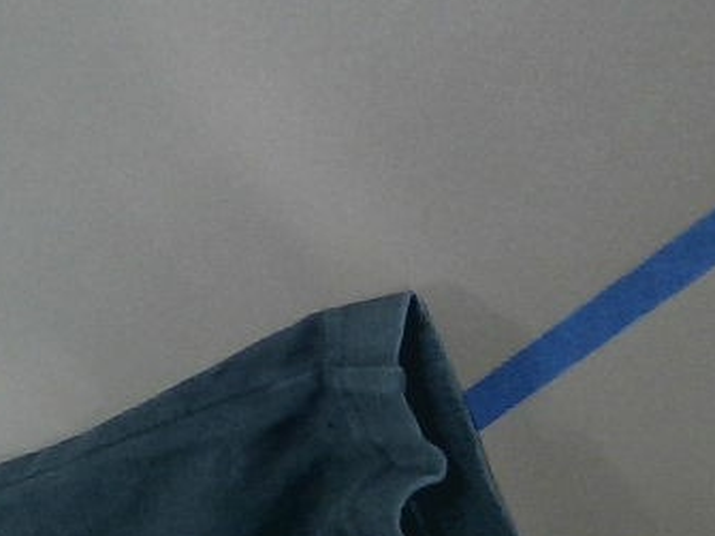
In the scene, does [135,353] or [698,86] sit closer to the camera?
[698,86]

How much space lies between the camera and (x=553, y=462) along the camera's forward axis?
237mm

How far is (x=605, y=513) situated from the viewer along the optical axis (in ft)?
0.774

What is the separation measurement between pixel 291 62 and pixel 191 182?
0.039 metres

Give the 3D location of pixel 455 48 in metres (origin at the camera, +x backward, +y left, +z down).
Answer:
(-0.224, -0.021, -0.048)

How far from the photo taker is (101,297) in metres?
0.258

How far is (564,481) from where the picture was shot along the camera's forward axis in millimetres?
237

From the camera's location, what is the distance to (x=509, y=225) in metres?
0.228

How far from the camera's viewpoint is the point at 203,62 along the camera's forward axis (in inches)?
9.40

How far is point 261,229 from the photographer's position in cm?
24.3

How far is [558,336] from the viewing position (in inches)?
9.07

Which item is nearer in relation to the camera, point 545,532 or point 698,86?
point 698,86

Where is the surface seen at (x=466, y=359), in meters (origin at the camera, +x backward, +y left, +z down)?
(-0.237, -0.025, 0.022)

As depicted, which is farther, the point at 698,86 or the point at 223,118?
the point at 223,118

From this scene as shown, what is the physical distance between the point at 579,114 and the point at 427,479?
0.293ft

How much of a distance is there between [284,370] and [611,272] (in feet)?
0.259

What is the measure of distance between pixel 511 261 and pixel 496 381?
1.13 inches

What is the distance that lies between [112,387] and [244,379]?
1.69 inches

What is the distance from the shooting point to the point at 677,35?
21.3cm

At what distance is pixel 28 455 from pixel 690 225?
18.1cm

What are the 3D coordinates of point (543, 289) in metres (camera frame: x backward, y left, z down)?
(-0.229, -0.042, 0.005)
